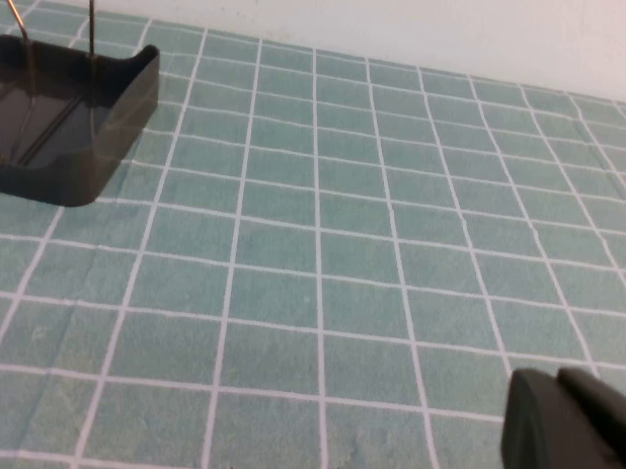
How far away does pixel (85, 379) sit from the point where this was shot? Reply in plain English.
The estimated depth of pixel (85, 379) from the camera is 0.256 metres.
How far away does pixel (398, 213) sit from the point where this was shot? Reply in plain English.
The estimated depth of pixel (398, 213) from the camera is 0.387 metres.
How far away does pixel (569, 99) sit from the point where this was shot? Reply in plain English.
The estimated depth of pixel (569, 99) from the camera is 0.568 metres.
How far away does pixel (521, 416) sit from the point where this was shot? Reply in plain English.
The estimated depth of pixel (521, 416) from the camera is 0.107 metres.
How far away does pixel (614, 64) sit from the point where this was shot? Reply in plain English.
The estimated depth of pixel (614, 64) from the camera is 0.570 metres.
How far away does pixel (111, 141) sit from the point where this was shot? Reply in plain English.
The estimated depth of pixel (111, 141) from the camera is 0.354 metres.
